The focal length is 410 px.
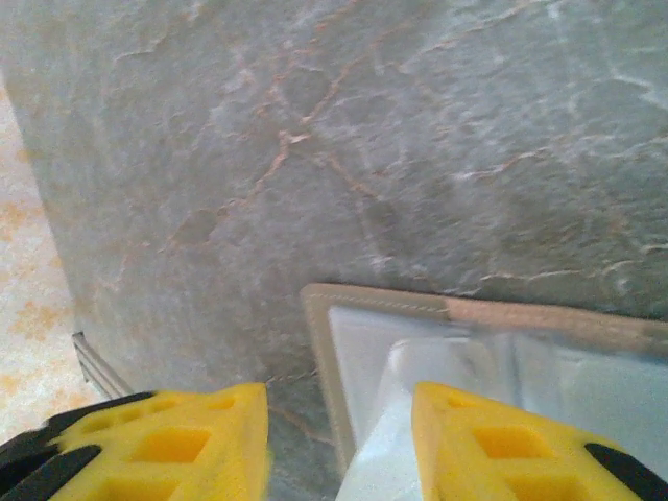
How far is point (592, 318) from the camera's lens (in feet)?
0.287

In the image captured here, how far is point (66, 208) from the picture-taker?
389 millimetres

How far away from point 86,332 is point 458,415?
545mm

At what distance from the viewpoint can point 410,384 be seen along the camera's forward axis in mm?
127

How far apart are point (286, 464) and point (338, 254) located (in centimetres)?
13.8

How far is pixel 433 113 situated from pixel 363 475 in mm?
129

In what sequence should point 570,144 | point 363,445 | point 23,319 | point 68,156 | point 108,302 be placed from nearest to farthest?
1. point 570,144
2. point 363,445
3. point 68,156
4. point 108,302
5. point 23,319

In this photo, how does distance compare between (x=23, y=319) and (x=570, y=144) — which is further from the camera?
(x=23, y=319)

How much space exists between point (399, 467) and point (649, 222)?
10.8 centimetres

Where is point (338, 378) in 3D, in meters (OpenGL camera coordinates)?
(0.000, -0.051, -0.158)

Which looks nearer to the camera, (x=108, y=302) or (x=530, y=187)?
(x=530, y=187)

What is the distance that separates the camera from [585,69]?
0.249 feet

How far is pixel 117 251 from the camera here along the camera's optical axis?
312mm

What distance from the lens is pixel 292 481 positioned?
0.705 ft

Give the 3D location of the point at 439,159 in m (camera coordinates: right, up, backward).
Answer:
(0.025, 0.022, -0.102)

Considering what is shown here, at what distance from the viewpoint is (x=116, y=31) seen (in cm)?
20.7

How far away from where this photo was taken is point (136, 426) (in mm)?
70

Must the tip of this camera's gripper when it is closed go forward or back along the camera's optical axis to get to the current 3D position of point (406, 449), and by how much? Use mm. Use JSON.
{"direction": "forward", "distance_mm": 41}

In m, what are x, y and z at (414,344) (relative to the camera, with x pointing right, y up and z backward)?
(0.023, -0.030, -0.123)

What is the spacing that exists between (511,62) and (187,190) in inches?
6.39

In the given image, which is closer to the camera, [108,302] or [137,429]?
[137,429]

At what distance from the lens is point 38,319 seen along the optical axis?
1.779 feet

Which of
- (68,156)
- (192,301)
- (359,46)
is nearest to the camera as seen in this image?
(359,46)

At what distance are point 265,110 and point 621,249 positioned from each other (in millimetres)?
114

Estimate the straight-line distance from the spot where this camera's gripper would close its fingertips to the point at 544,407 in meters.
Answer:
0.051

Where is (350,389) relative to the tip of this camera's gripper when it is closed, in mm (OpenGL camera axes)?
(4, -19, -62)

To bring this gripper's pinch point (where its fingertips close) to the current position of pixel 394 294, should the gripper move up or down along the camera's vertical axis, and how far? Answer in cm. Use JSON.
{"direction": "up", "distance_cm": 2.1}
